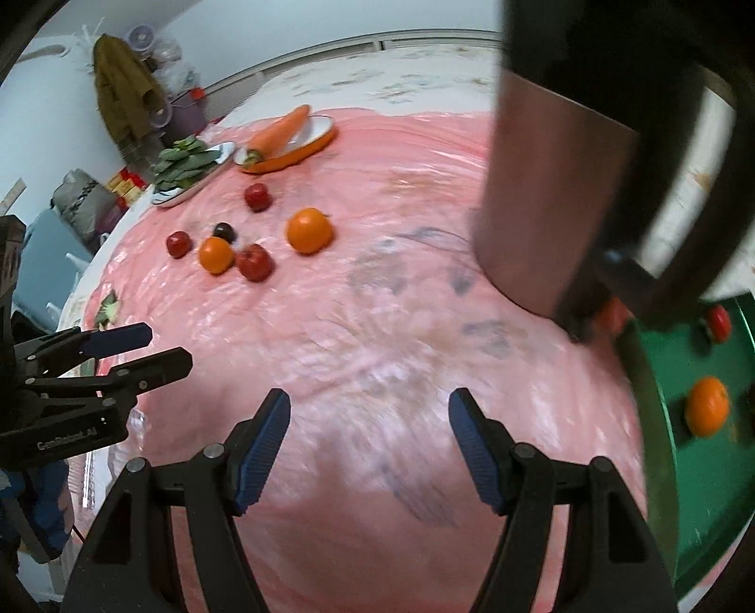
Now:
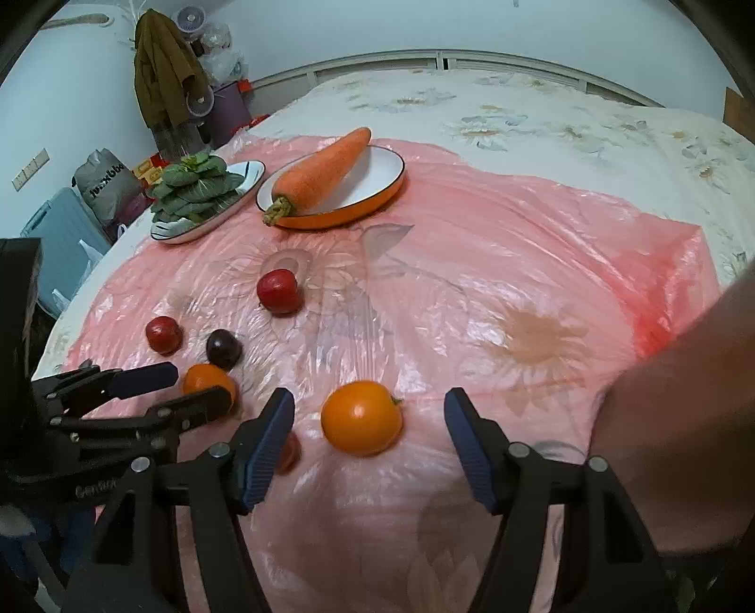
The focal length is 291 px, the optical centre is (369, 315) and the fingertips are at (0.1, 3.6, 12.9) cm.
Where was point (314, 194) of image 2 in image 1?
[274, 147]
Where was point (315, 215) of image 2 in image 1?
[277, 158]
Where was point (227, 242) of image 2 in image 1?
[218, 186]
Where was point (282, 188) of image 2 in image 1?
[253, 145]
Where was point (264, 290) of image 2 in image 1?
[249, 195]
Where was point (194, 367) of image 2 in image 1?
[207, 241]
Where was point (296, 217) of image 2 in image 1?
[263, 162]
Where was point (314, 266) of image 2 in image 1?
[278, 184]
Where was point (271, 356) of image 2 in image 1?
[255, 229]
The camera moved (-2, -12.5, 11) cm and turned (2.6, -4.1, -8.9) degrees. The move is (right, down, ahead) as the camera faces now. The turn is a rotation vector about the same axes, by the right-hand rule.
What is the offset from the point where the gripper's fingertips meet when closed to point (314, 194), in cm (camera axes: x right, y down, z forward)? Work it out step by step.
Match in image 1: (274, 147)
Lens distortion: too large to triangulate
Depth by eye ~ 26.0 cm
Right of the camera ~ -5.3 cm
Down from the camera ~ -11.8 cm
Offset = (right, down, depth) - fingertips = (-5.3, -11.8, 26.0) - (0.1, 3.6, 12.9) = (-5.4, -15.4, 13.1) cm
Would the fingertips close on that exact spot? no
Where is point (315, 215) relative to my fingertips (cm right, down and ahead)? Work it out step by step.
Match in image 1: (277, 158)
Lens distortion: too large to triangulate
Depth by eye ~ 25.2 cm
Right of the camera ~ -4.9 cm
Down from the camera ~ -9.2 cm
Offset = (right, down, depth) - fingertips = (-4.9, -9.2, 25.2) - (0.1, 3.6, 12.9) = (-5.0, -12.8, 12.3) cm
Would the fingertips close on that exact spot? no
